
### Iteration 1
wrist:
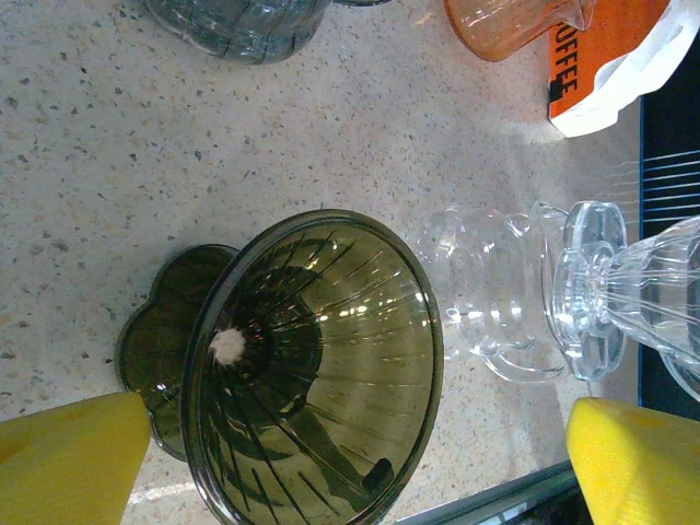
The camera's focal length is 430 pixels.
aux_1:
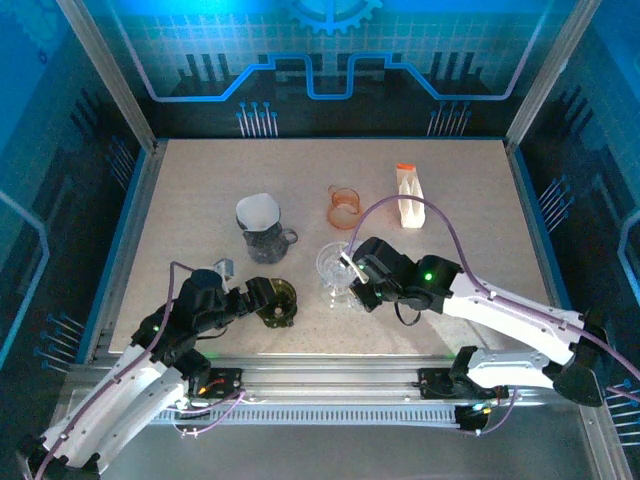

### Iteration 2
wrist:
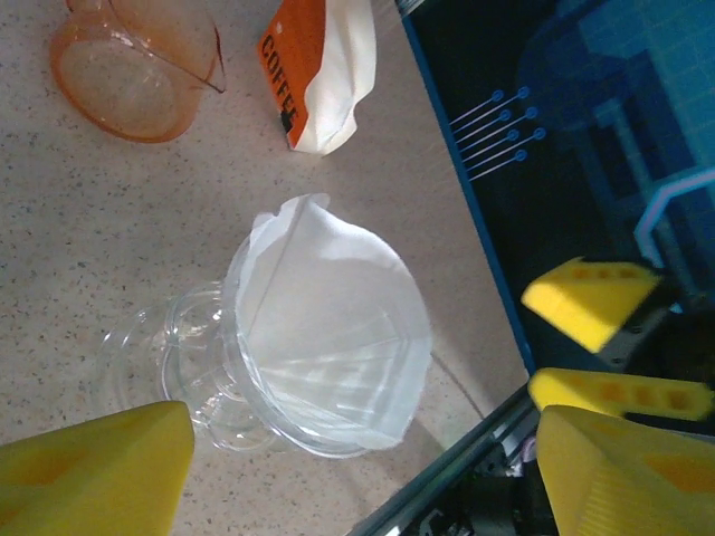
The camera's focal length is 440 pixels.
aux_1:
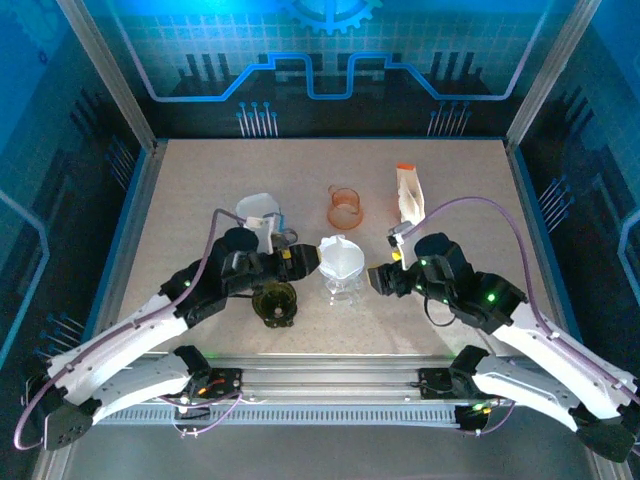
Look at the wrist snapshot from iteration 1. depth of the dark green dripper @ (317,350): 190 millimetres
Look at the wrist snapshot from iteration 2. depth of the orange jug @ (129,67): 352 millimetres
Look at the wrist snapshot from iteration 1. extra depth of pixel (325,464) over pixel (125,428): 72 millimetres
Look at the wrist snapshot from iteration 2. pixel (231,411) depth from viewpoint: 324 millimetres
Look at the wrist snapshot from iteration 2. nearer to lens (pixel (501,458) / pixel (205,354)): pixel (205,354)
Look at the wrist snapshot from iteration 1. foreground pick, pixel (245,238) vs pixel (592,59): pixel (245,238)
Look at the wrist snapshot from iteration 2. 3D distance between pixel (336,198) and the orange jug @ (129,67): 229 millimetres
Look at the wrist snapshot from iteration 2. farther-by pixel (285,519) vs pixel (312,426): 159 millimetres
